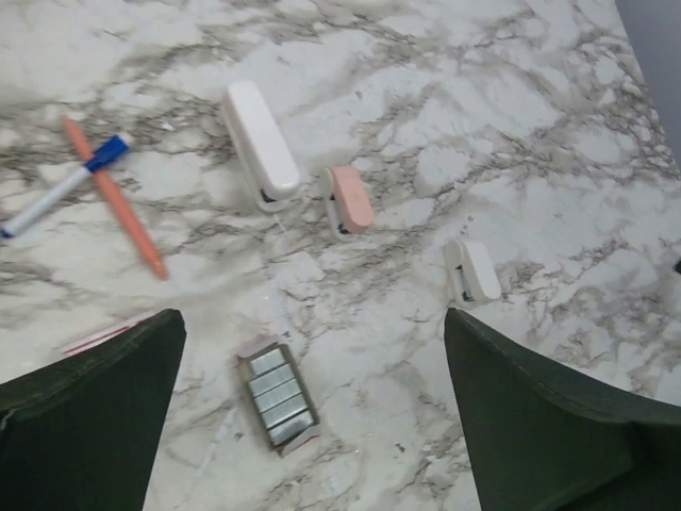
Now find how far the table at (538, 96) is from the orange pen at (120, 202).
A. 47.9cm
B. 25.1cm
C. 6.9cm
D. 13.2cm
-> A
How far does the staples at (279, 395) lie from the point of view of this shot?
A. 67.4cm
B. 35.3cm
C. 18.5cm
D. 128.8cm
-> B
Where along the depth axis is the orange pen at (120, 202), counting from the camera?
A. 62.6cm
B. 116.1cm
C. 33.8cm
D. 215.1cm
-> C
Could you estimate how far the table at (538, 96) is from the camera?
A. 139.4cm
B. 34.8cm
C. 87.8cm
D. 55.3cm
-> D
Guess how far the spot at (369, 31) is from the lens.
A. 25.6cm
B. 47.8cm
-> B
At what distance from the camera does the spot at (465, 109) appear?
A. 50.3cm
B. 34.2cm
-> A
